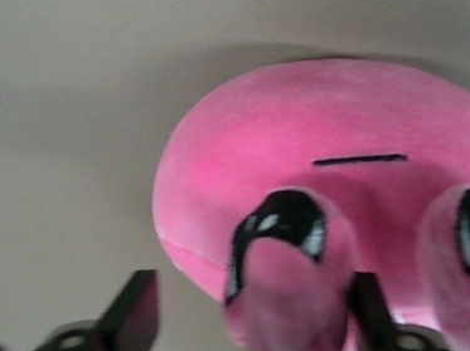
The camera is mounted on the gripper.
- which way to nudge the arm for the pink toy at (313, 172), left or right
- I'd say right.
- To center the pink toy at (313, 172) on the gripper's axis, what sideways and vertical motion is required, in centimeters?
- It's 2.1 centimeters to the right and 4.3 centimeters up.
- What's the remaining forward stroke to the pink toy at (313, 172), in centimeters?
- Close to 2.6 centimeters.
